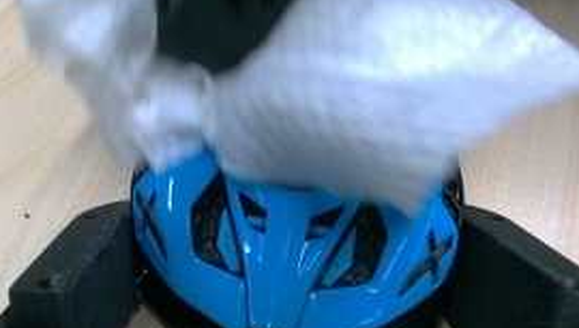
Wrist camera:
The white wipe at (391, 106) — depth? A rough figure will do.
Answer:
8cm
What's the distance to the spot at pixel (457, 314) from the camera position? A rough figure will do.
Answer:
9cm
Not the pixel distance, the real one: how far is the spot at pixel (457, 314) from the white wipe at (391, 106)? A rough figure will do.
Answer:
4cm
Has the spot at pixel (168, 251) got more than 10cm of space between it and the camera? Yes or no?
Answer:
no
